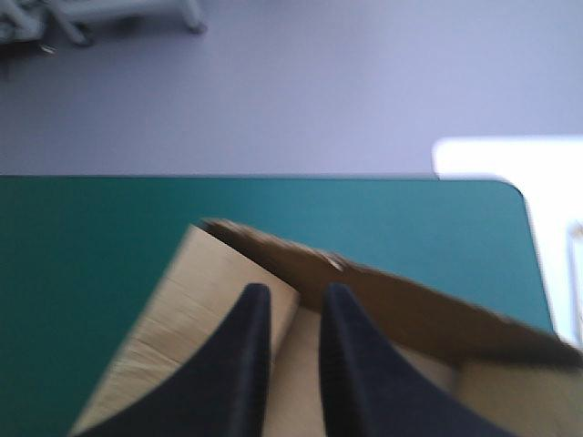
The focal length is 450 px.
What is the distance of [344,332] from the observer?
92mm

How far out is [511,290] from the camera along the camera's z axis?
402mm

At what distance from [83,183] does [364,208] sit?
34.4 centimetres

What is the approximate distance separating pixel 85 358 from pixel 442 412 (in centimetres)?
45.0

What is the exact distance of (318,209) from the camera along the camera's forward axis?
18.88 inches

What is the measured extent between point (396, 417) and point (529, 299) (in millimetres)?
388

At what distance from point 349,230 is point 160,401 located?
0.40 meters

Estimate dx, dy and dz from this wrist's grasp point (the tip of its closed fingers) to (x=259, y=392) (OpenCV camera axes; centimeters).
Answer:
(-0.8, 0.9, -2.8)

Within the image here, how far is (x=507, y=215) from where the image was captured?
0.44 m

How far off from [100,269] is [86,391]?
123mm

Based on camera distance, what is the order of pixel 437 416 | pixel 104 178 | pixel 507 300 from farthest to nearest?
pixel 104 178 > pixel 507 300 > pixel 437 416

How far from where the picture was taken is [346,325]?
95 millimetres

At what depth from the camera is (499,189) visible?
45.8 cm

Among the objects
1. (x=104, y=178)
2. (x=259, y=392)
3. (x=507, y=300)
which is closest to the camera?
(x=259, y=392)

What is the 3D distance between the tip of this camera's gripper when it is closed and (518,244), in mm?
369

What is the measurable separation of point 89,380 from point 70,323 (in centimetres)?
6.5

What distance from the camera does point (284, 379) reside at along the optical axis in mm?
392

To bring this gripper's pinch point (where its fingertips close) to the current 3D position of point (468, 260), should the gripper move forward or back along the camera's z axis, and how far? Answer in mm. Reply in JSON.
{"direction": "forward", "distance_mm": 301}

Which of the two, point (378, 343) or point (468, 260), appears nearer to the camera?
point (378, 343)

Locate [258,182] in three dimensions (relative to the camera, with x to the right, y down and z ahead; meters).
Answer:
(-0.037, -0.017, 0.511)

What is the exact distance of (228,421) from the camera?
0.06 meters

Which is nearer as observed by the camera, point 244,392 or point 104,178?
point 244,392

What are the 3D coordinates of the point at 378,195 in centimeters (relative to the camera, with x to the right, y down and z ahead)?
(9.3, -0.2, 47.7)

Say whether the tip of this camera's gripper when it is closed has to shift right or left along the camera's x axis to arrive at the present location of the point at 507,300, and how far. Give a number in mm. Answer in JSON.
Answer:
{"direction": "right", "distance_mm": 189}

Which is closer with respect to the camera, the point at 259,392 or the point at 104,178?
the point at 259,392

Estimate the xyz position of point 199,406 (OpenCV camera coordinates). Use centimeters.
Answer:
(-1.3, 3.0, 6.6)

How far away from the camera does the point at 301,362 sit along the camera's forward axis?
0.40 m
